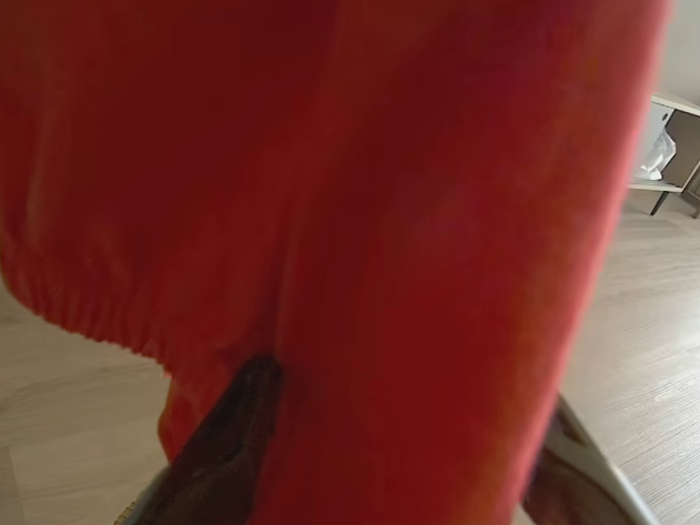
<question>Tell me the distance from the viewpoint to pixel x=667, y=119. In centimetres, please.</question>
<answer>~215.9 centimetres.</answer>
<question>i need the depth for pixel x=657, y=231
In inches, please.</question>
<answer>~90.6 inches.</answer>
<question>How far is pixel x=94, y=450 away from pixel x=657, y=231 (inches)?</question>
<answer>~91.5 inches.</answer>
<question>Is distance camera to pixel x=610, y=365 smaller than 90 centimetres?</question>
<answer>No.</answer>
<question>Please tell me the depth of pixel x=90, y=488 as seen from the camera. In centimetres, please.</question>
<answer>~65.6 centimetres.</answer>
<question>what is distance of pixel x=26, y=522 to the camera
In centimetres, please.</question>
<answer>~60.2 centimetres.</answer>
